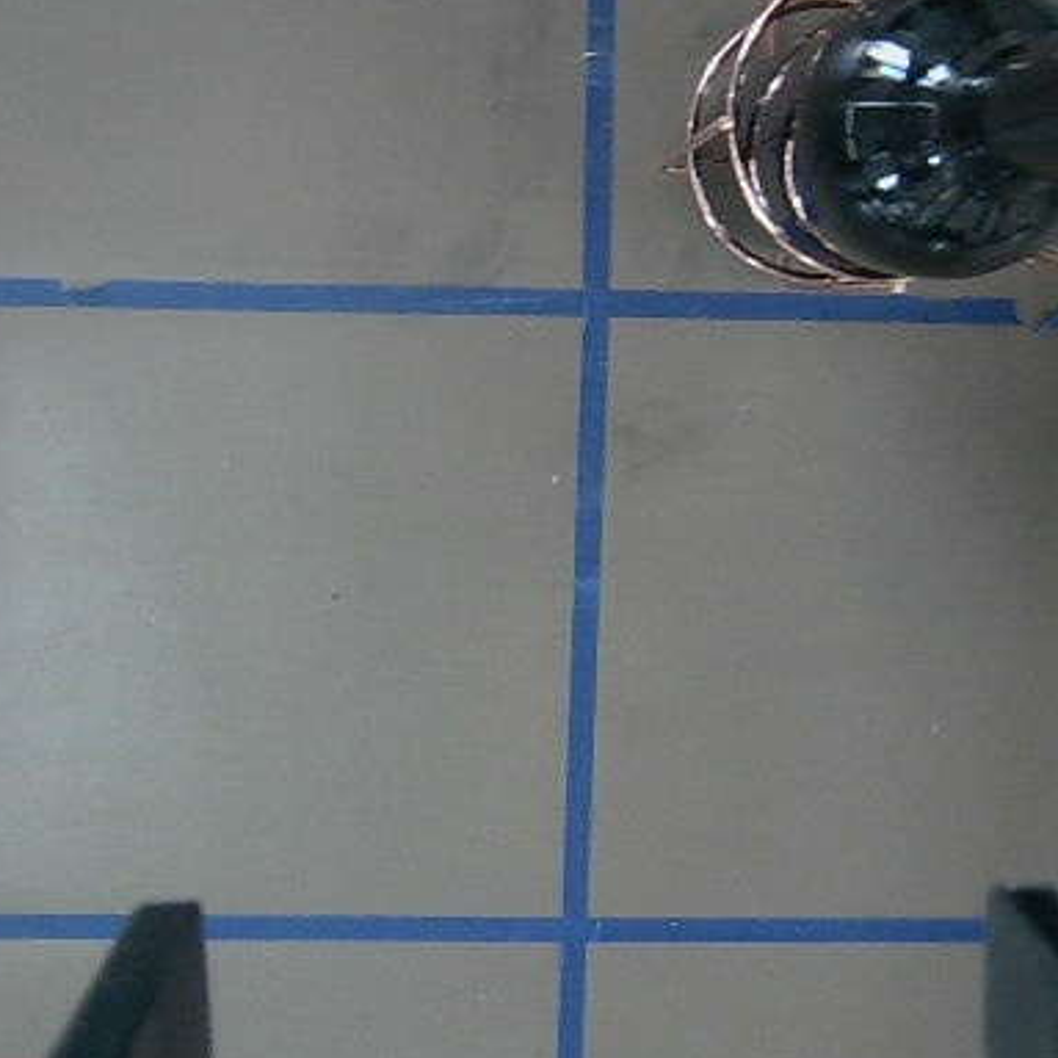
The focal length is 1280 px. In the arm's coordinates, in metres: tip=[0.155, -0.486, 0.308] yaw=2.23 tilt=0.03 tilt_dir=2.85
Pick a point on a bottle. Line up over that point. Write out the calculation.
Bottle: at (948, 117)
Going straight down, the gripper lands at: (509, 544)
Gap right in the picture ≈ 0.091 m
Gap up in the picture ≈ 0.121 m
Picture right, in the arm's axes = (cos(yaw), sin(yaw)) = (cos(2.23), sin(2.23)) = (-0.612, 0.790)
Picture up, in the arm's axes = (-sin(yaw), cos(yaw)) = (-0.790, -0.612)
Move = gap right × picture right + gap up × picture up = 0.091 × (-0.612, 0.790) + 0.121 × (-0.790, -0.612) = (-0.151, -0.002) m
New position = tip + move = (0.155, -0.486) + (-0.151, -0.002) = (0.004, -0.488) m
Length of the move = √((-0.151)² + (-0.002)²) = 0.151 m
Lined up before moving (within 0.02 m)? 0.151 ≥ 0.02, so no
